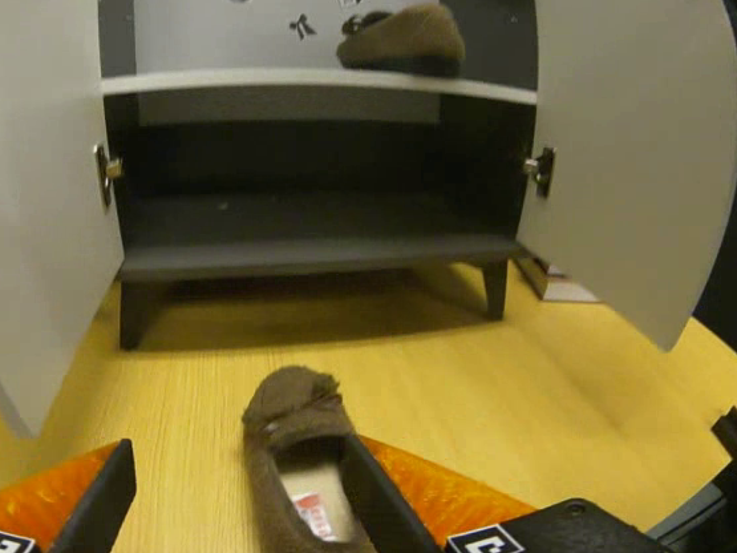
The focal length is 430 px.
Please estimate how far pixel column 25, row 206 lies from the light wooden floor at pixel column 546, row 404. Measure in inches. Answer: 19.8
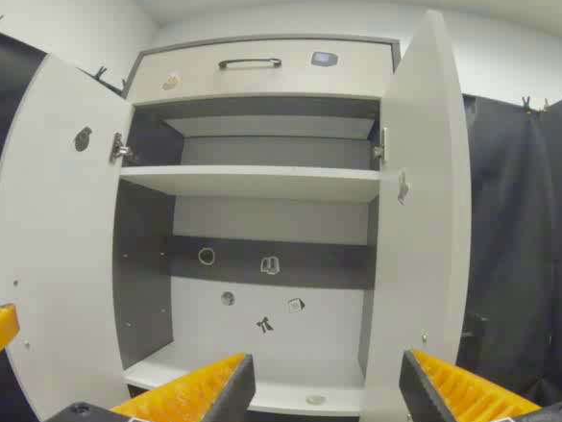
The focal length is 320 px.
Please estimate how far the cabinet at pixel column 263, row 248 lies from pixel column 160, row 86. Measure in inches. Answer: 18.9
